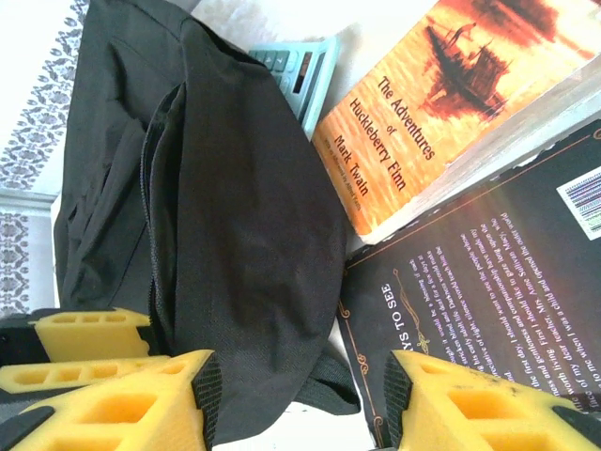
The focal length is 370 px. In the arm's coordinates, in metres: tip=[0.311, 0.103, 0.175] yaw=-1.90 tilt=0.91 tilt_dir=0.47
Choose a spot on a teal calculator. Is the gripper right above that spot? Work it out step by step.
Teal calculator: pixel (301, 66)
Going straight down, the gripper lands at: (485, 319)
Gap right in the picture ~ -0.121 m
Gap up in the picture ~ 0.193 m
Picture right, in the arm's axes = (cos(yaw), sin(yaw)) = (cos(-1.90), sin(-1.90)) = (-0.323, -0.946)
Picture up, in the arm's axes = (-sin(yaw), cos(yaw)) = (0.946, -0.323)
Move = gap right * picture right + gap up * picture up = -0.121 * (-0.323, -0.946) + 0.193 * (0.946, -0.323) = (0.222, 0.052) m
Target = tip + move = (0.311, 0.103) + (0.222, 0.052) = (0.533, 0.155) m
Length of the move = sqrt(0.222**2 + 0.052**2) = 0.228 m
Lined up (within 0.02 m)? 0.228 >= 0.02, so no
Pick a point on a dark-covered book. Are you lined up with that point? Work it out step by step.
Dark-covered book: pixel (486, 286)
Going straight down, the gripper lands at: (485, 319)
Gap right in the picture ~ 0.001 m
Gap up in the picture ~ 0.018 m
Picture right, in the arm's axes = (cos(yaw), sin(yaw)) = (cos(-1.90), sin(-1.90)) = (-0.323, -0.946)
Picture up, in the arm's axes = (-sin(yaw), cos(yaw)) = (0.946, -0.323)
Move = gap right * picture right + gap up * picture up = 0.001 * (-0.323, -0.946) + 0.018 * (0.946, -0.323) = (0.017, -0.007) m
Target = tip + move = (0.311, 0.103) + (0.017, -0.007) = (0.328, 0.096) m
Length of the move = sqrt(0.017**2 + (-0.007)**2) = 0.018 m
Lined up (within 0.02 m)? 0.018 < 0.02, so yes
